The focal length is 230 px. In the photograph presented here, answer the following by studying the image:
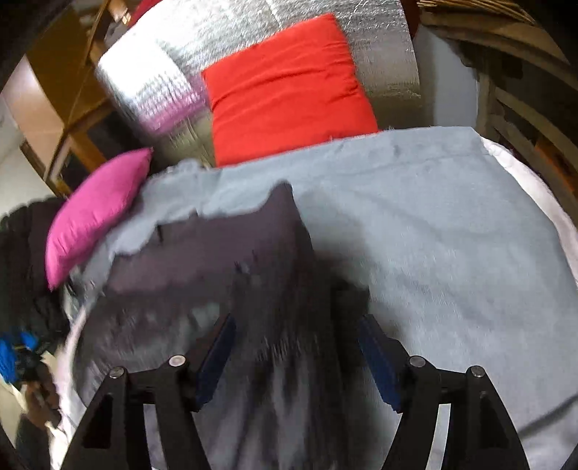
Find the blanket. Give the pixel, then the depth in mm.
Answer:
(436,224), 198 mm

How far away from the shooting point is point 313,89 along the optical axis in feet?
1.337

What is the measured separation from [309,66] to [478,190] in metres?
0.411

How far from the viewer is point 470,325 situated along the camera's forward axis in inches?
4.98

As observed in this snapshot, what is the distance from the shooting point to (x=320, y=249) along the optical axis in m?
0.231

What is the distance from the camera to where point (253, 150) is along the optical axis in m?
0.462

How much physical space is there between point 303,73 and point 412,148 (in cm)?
29.7

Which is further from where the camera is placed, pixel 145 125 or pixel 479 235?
pixel 145 125

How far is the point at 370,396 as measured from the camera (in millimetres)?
125

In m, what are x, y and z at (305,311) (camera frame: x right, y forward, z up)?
(0.012, 0.159, -0.056)

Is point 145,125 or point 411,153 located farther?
point 145,125

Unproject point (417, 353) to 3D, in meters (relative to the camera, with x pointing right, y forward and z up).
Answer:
(0.097, 0.133, -0.087)

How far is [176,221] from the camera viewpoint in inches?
14.43

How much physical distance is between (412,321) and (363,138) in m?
0.296

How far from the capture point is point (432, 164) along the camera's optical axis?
0.832 feet

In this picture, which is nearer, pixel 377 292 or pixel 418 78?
pixel 377 292

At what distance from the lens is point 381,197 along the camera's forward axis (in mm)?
250

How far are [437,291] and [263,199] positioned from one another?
25.3cm
